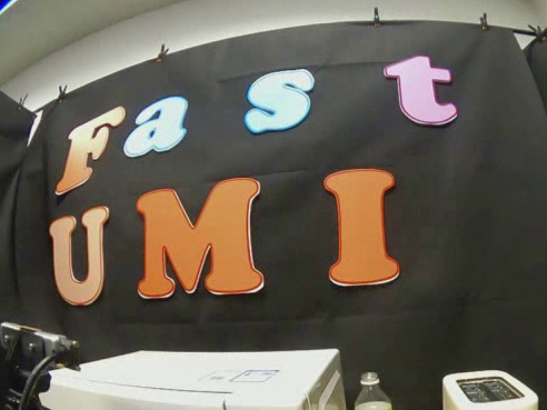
### How far does pixel <360, 366> lie from the point of view of this shot?
1: 0.49 m
2: 0.34 m
3: 0.70 m
3

### Depth comparison between pixel <310, 219> and pixel <330, 371>: which is farther?
1: pixel <310, 219>
2: pixel <330, 371>
1

### Compare pixel <383, 87> with pixel <446, 225>: which one is closer to the camera?
1: pixel <383, 87>
2: pixel <446, 225>
2

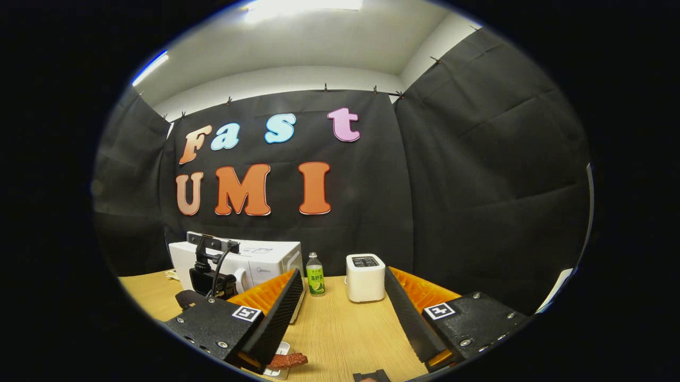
### How far does pixel <387, 210> lie from the point of view of this shot?
1: 0.87 m
2: 1.88 m
1

### Depth comparison between pixel <459, 267> and pixel <279, 204>: which is farther?
1: pixel <279, 204>
2: pixel <459, 267>
1

### Compare pixel <462, 158> with pixel <331, 309>: which one is closer to the camera?
1: pixel <462, 158>
2: pixel <331, 309>
2

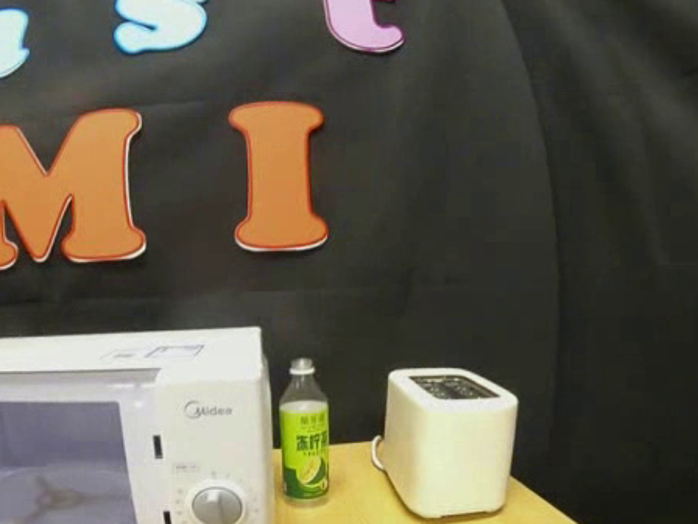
### How far does pixel <518, 451> lie from the point of view of this shot?
1: 1.76 m
2: 0.89 m
2

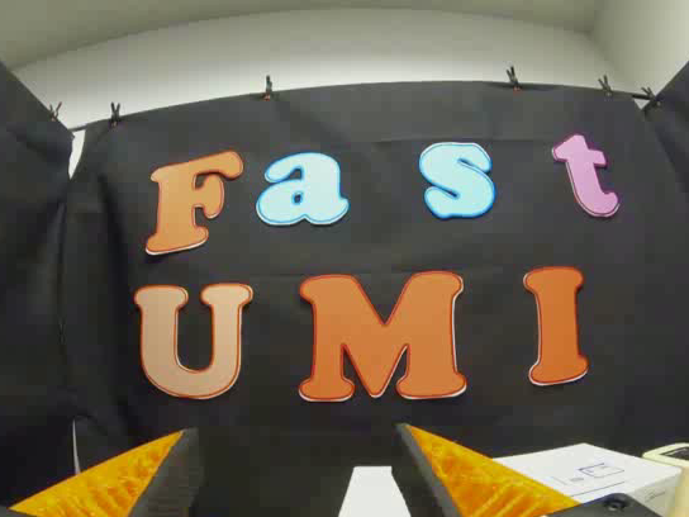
### How far does pixel <61, 171> lie from the point of view of this shot?
1: 0.27 m
2: 1.03 m
3: 0.14 m
4: 0.53 m
2

